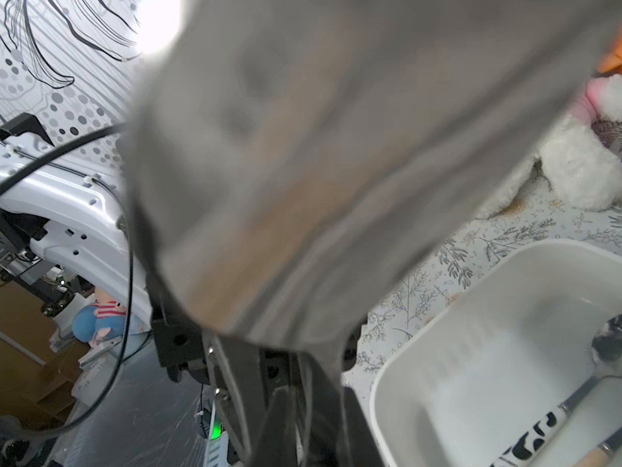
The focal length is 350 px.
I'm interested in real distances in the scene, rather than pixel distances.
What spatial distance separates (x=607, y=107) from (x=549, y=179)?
0.114 meters

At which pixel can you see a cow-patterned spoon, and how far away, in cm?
(575, 398), 29.3 cm

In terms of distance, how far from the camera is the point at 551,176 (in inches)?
16.55

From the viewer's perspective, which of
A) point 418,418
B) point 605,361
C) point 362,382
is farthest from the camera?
point 362,382

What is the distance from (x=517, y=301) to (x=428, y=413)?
140 millimetres

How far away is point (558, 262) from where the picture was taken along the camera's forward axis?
33.4 centimetres

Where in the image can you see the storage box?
(412,370)

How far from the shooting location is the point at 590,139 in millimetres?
397

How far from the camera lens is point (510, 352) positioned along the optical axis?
34.7cm

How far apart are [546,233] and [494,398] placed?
20.1 centimetres

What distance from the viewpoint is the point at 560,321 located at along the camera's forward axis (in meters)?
0.337

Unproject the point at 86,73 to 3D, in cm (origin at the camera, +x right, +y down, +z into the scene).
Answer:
(-38.8, -25.9, 58.7)

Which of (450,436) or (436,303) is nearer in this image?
(450,436)

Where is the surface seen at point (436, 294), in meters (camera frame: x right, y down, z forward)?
(0.162, 0.071, 0.453)

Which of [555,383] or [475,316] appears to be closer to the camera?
[555,383]

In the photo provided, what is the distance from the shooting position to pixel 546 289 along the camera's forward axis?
1.165 ft

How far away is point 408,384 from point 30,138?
44.2 centimetres

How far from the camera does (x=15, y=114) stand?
604 mm

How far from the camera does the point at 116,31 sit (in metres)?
0.563
